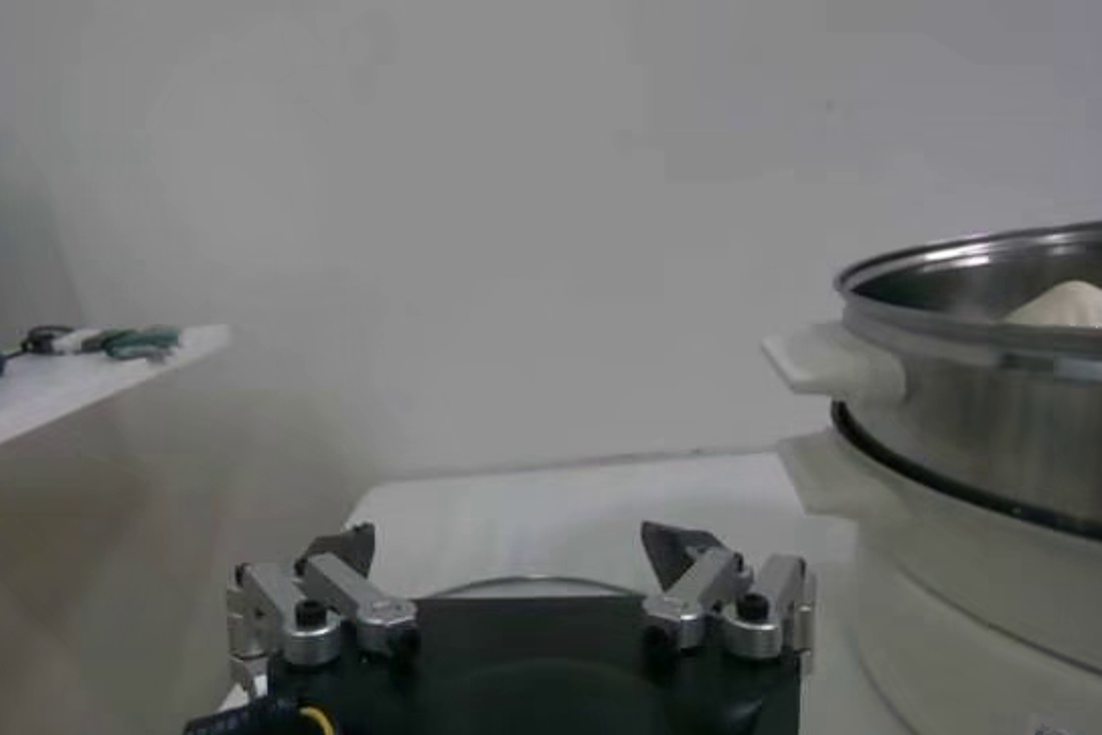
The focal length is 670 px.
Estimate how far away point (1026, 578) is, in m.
0.24
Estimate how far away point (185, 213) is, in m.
0.71
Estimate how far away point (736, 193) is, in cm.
62.3
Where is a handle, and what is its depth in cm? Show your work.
Pixel: (827, 363)
Edges: (770, 362), (900, 362)
Size in the image = 900 − 770 = 130 px
Physical size ≈ 5.6 cm
Distance from the camera = focal length × physical size / size in the image = 670 × 5.6 / 130 = 28.9 cm
